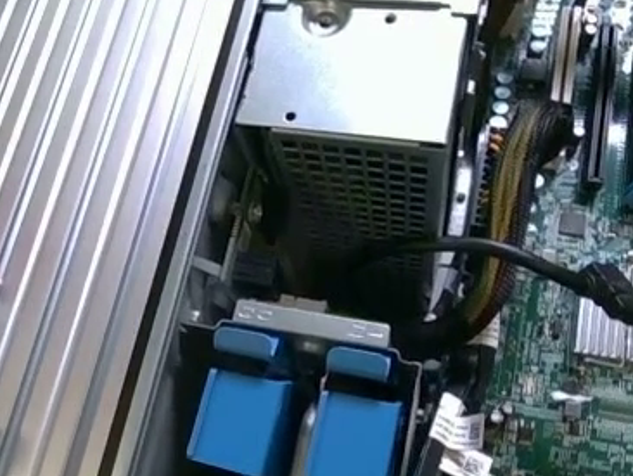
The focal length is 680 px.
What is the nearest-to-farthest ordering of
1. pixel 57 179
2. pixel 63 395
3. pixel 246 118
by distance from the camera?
pixel 246 118 < pixel 63 395 < pixel 57 179

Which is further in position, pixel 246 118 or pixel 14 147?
pixel 14 147

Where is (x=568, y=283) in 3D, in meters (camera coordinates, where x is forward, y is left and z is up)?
(0.236, -0.085, -0.016)

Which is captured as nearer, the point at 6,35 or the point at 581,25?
the point at 581,25

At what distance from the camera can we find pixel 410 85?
0.660 feet

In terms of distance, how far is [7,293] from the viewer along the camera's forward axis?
1.245 ft

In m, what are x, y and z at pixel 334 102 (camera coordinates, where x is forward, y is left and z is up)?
(0.202, -0.005, 0.038)

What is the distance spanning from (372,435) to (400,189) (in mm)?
82

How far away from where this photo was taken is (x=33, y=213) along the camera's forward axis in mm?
399

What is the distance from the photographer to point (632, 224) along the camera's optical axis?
1.072 ft

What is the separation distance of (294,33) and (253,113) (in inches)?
1.17

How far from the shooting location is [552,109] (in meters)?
0.268

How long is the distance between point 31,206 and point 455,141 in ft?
0.898

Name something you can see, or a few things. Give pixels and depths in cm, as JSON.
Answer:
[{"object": "disk", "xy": [236, 430], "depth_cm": 17.6}]

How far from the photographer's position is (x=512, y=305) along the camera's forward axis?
1.043 ft

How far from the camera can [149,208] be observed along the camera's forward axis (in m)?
0.391

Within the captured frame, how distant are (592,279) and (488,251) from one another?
0.037 meters

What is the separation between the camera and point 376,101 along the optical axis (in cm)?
20.1
